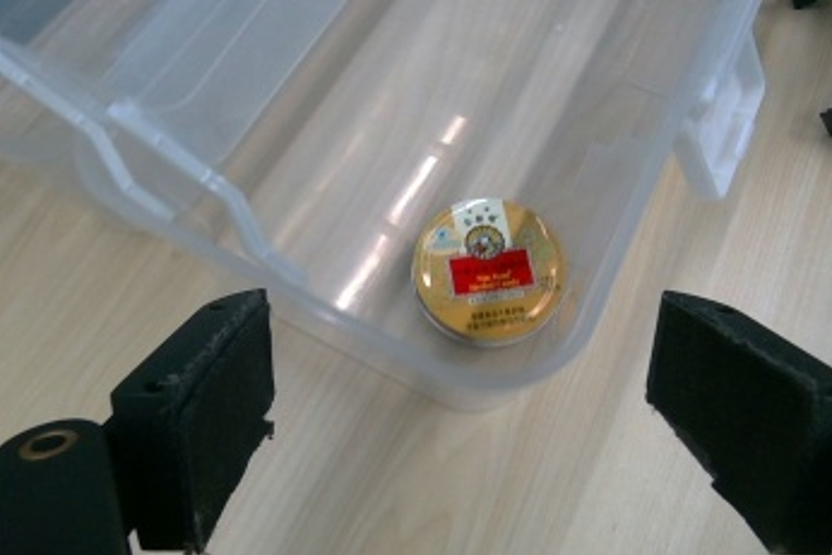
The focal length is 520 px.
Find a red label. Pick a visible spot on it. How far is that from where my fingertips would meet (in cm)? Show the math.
Where the fingertips would meet: at (460, 323), depth: about 11.4 cm
Red label: at (489, 272), depth: about 23.8 cm
Ahead = object depth - fingertip depth = 23.8 - 11.4 = 12.4 cm
Right of the fingertips: about 2.4 cm
Down from the fingertips: about -1.5 cm
Distance = sqrt(ahead^2 + right^2 + down^2) = sqrt(12.4^2 + 2.4^2 + (-1.5)^2) = 12.7 cm
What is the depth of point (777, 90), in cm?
30.1
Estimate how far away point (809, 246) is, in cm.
26.6
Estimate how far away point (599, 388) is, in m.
0.245
